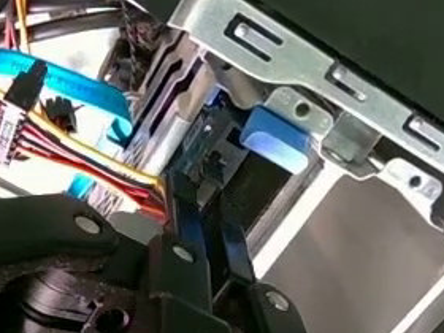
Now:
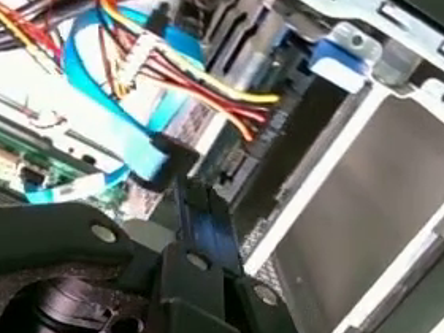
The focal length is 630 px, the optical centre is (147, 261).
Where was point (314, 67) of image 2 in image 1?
[247, 140]
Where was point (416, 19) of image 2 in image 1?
[375, 88]
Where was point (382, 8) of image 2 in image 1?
[332, 73]
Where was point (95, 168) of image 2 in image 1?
hidden
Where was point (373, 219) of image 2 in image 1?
[334, 299]
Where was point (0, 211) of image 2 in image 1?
on the gripper
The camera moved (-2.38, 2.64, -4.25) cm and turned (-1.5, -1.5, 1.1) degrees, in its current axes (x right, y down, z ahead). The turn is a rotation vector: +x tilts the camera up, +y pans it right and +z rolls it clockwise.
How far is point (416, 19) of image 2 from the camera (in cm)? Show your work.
In image 1: (375, 88)
Lens distortion: small
With the camera's turn undone = (375, 88) rotated by (1.5, 1.5, -1.1) degrees = (392, 64)
Parallax in y = 64 - 19 = 45 px
Pixels from centre = 64 - 261 = -197 px
Depth = (focal length * move down - pixels from centre * move ahead) / parallax = (630 * 2.64 - (-197) * (-4.25)) / 45 = (1663.2 - 837.25) / 45 = 825.95 / 45 = 18.4 cm
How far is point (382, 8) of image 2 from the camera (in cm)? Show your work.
In image 1: (332, 73)
Lens distortion: small
With the camera's turn undone = (332, 73) rotated by (1.5, 1.5, -1.1) degrees = (348, 50)
Parallax in y = 50 - 8 = 42 px
Pixels from centre = 50 - 261 = -211 px
Depth = (focal length * move down - pixels from centre * move ahead) / parallax = (630 * 2.64 - (-211) * (-4.25)) / 42 = (1663.2 - 896.75) / 42 = 766.45 / 42 = 18.2 cm
